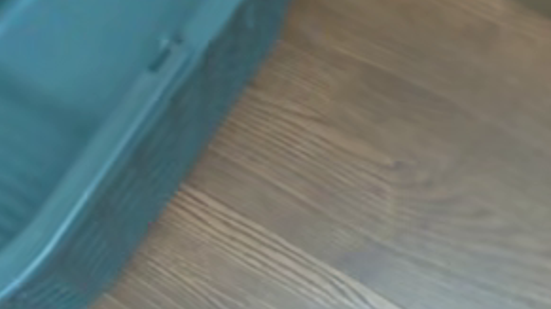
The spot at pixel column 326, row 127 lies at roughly 59.3 centimeters from the camera.
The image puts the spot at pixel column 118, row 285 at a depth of 51.9 centimeters.
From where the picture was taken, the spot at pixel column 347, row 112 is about 60.1 centimeters away.
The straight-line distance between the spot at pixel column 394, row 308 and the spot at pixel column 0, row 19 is 43.7 centimeters.
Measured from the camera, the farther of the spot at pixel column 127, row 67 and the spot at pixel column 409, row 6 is the spot at pixel column 409, row 6.
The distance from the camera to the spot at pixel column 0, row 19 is 58.0 centimeters.
